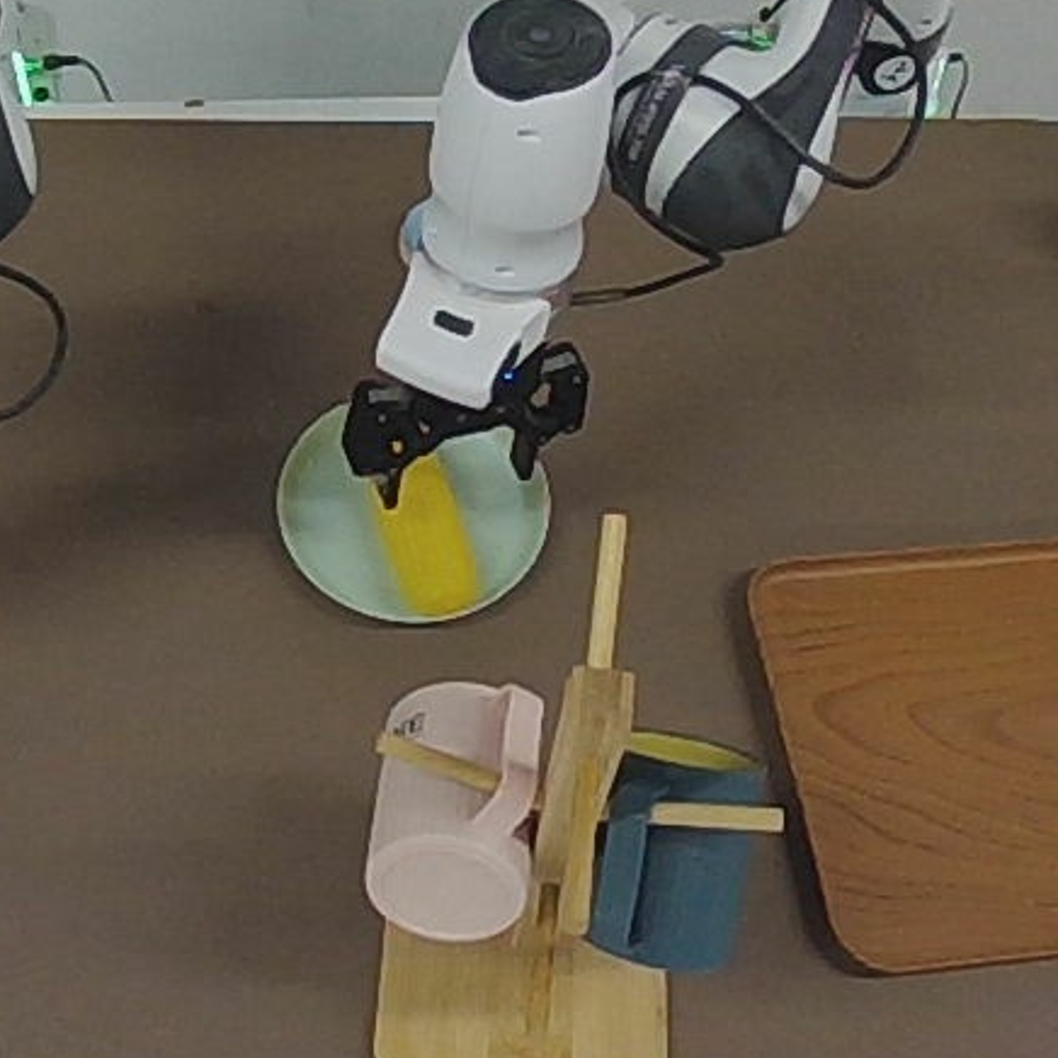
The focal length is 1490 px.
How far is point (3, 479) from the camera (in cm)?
103.3
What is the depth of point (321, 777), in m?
0.91
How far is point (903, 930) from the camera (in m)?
0.86
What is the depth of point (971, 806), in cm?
90.2
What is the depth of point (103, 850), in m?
0.89
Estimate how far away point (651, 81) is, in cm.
75.4
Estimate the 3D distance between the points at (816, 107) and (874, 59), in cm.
60.8
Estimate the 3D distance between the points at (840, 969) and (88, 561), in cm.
52.8
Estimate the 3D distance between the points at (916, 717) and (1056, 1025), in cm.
18.7
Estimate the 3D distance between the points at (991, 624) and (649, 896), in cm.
41.2
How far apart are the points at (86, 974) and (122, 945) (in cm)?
2.5
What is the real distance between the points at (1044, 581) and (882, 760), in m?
0.18
